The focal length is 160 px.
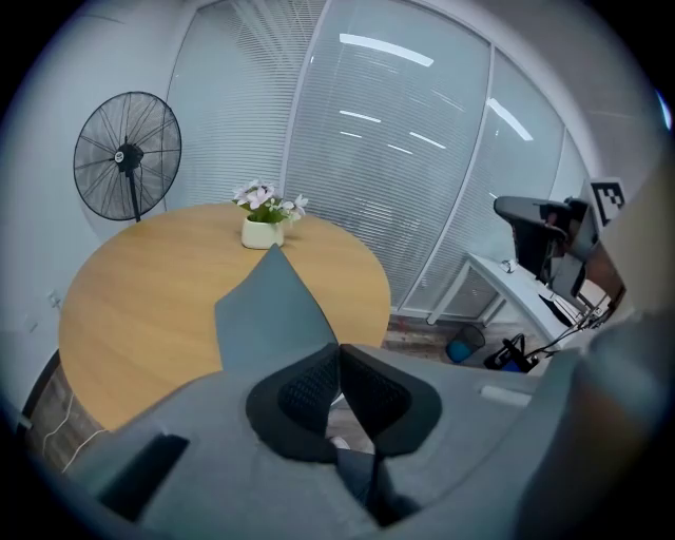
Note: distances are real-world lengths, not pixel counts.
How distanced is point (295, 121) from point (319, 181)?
37.1 cm

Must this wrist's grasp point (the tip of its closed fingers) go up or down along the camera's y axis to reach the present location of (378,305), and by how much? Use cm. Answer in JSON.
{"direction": "down", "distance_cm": 3.4}

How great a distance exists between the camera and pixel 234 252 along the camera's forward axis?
0.386 meters

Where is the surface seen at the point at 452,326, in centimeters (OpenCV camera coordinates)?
(120.3, 62.3, 137.2)

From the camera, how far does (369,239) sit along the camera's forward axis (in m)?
1.040

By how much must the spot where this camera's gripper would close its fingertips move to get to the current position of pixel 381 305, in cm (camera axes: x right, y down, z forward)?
(9.3, 3.5, 23.5)

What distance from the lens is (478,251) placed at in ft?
3.402

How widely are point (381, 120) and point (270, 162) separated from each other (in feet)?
2.187

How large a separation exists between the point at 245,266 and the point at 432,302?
151.1cm

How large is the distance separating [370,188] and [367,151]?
0.693 ft

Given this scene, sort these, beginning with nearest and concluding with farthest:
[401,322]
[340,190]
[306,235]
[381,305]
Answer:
[381,305]
[306,235]
[340,190]
[401,322]

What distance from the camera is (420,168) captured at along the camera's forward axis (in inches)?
31.10

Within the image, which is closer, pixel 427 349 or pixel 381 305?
pixel 381 305

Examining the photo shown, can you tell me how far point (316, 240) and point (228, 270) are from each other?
1.020 ft

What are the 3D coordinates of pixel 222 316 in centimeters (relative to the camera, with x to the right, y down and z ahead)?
(-17.4, 7.8, 20.6)

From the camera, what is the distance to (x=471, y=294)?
1259mm

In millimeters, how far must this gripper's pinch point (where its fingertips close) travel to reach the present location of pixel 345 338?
159

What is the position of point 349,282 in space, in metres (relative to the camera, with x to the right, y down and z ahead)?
(0.033, 0.040, 0.394)

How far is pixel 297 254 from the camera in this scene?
1.479ft

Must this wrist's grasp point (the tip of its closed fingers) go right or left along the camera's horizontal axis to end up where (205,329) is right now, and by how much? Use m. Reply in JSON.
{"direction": "left", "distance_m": 0.211}

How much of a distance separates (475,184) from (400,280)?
0.882m

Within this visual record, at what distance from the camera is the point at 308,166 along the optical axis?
81.3 cm

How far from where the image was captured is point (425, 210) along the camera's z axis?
36.18 inches

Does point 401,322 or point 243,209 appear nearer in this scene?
point 243,209

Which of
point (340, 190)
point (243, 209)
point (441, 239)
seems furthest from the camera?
point (441, 239)

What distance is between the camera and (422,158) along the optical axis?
2.493 ft
